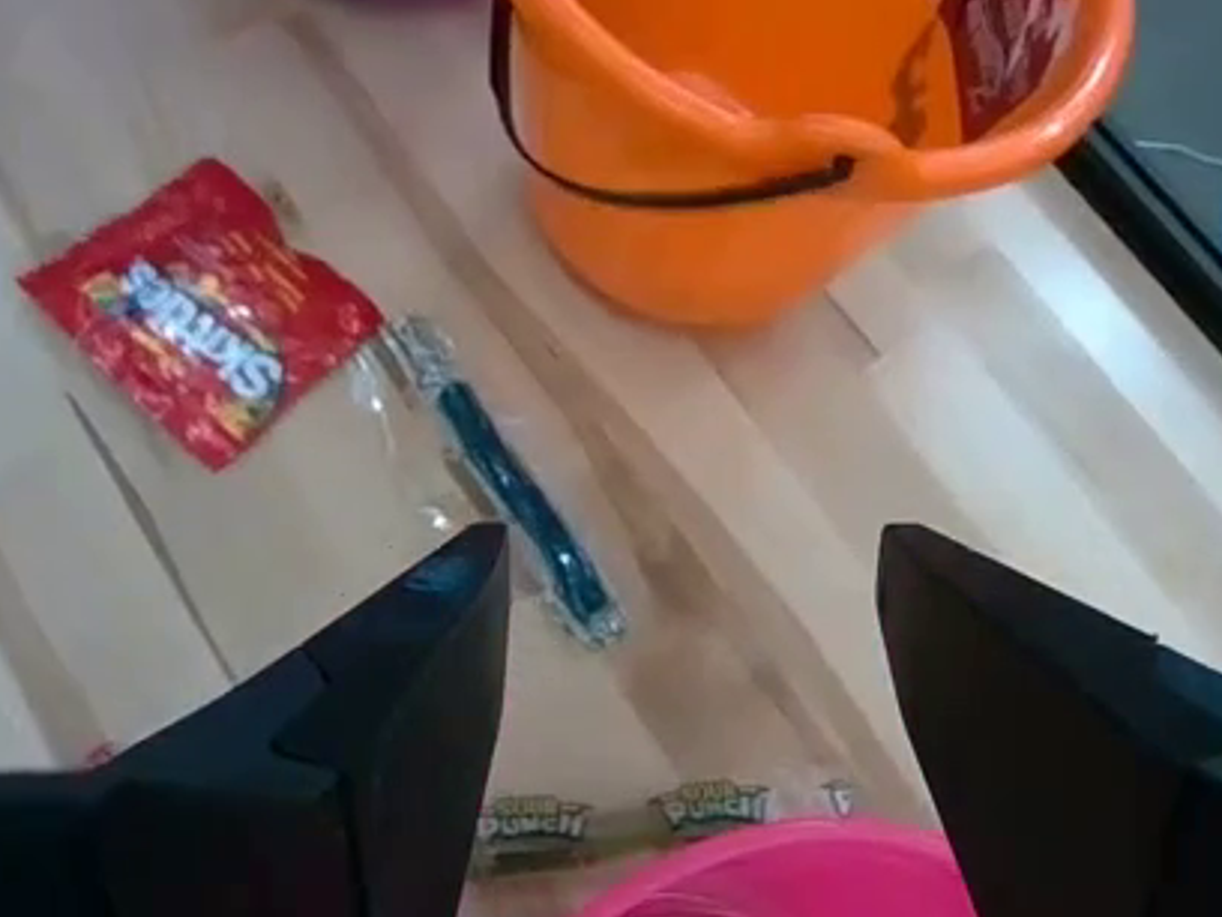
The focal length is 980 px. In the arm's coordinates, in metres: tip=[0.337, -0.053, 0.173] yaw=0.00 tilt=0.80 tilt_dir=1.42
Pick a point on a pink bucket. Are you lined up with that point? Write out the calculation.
Pink bucket: at (834, 861)
Spot straight below the gripper: (560, 741)
Offset right in the image ~ 0.041 m
Offset up in the image ~ -0.030 m
Image right, in the arm's axes = (cos(yaw), sin(yaw)) = (cos(0.00), sin(0.00)) = (1.000, 0.000)
Image up, in the arm's axes = (-sin(yaw), cos(yaw)) = (0.000, 1.000)
Move = offset right * image right + offset up * image up = 0.041 * (1.000, 0.000) + (-0.030) * (0.000, 1.000) = (0.041, -0.030) m
Goal = tip + move = (0.337, -0.053) + (0.041, -0.030) = (0.378, -0.083) m
Distance to move = sqrt(0.041**2 + (-0.030)**2) = 0.051 m
Lined up (within 0.02 m)? 0.051 >= 0.02, so no
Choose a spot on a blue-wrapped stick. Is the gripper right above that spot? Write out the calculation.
Blue-wrapped stick: at (588, 609)
Spot straight below the gripper: (560, 741)
Offset right in the image ~ 0.007 m
Offset up in the image ~ 0.037 m
Image right, in the arm's axes = (cos(yaw), sin(yaw)) = (cos(0.00), sin(0.00)) = (1.000, 0.000)
Image up, in the arm's axes = (-sin(yaw), cos(yaw)) = (0.000, 1.000)
Move = offset right * image right + offset up * image up = 0.007 * (1.000, 0.000) + 0.037 * (0.000, 1.000) = (0.007, 0.037) m
Goal = tip + move = (0.337, -0.053) + (0.007, 0.037) = (0.344, -0.016) m
Distance to move = sqrt(0.007**2 + 0.037**2) = 0.038 m
Lined up (within 0.02 m)? 0.038 >= 0.02, so no
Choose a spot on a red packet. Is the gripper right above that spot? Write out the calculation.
Red packet: at (217, 322)
Spot straight below the gripper: (560, 741)
Offset right in the image ~ -0.111 m
Offset up in the image ~ 0.118 m
Image right, in the arm's axes = (cos(yaw), sin(yaw)) = (cos(0.00), sin(0.00)) = (1.000, 0.000)
Image up, in the arm's axes = (-sin(yaw), cos(yaw)) = (0.000, 1.000)
Move = offset right * image right + offset up * image up = -0.111 * (1.000, 0.000) + 0.118 * (0.000, 1.000) = (-0.111, 0.118) m
Goal = tip + move = (0.337, -0.053) + (-0.111, 0.118) = (0.226, 0.065) m
Distance to move = sqrt((-0.111)**2 + 0.118**2) = 0.162 m
Lined up (within 0.02 m)? 0.162 >= 0.02, so no
